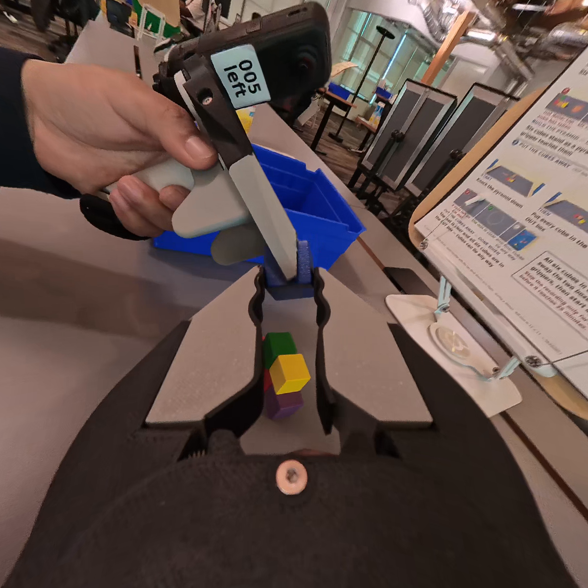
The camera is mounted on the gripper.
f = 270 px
farther from camera: pixel (72, 558) than pixel (213, 14)? (yes/no)
Answer:
No
Estimate the camera's range to pixel (553, 536). I need it in meters.
Answer:
0.28
How far is pixel (399, 217) away from pixel (553, 536), in meters?
Answer:
2.09
How far is pixel (586, 18) located from pixel (37, 471), in meters?
Answer:
6.95
Can you measure pixel (297, 120) to pixel (72, 558), in meters?
Answer:
5.38
